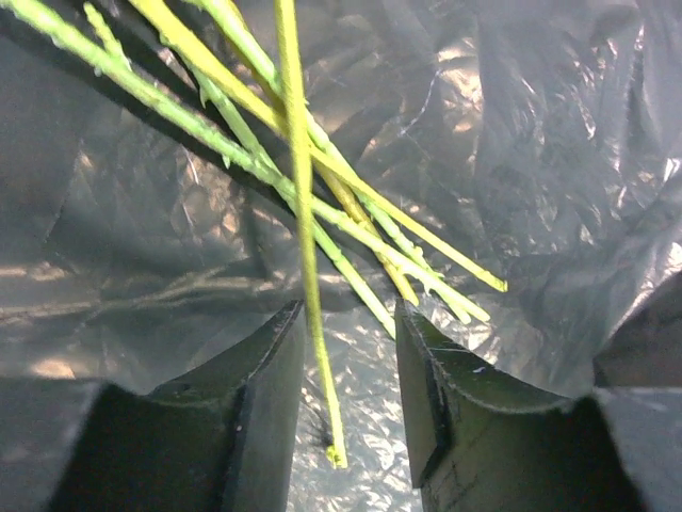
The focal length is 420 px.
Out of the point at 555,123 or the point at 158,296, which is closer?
the point at 158,296

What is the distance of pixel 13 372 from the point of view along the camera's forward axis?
0.123m

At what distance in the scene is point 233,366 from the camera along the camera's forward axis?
87 mm

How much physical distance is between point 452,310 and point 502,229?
48 millimetres

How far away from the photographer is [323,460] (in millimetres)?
188

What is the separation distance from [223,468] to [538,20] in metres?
0.218

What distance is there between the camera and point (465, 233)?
197 mm

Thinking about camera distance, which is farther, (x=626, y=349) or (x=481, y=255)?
(x=626, y=349)

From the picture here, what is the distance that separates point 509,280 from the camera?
8.73 inches

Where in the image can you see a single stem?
(301, 213)

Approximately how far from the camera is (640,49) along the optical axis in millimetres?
222

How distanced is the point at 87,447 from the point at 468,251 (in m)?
0.187

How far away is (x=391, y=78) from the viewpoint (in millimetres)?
162

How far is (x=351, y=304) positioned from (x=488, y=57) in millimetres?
124

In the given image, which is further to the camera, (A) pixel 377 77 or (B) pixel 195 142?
(A) pixel 377 77

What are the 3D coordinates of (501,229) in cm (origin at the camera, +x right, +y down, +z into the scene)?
(7.8, -1.3, 20.9)

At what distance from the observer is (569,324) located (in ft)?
0.846

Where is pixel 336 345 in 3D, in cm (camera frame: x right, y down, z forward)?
(-0.4, 3.8, 17.8)
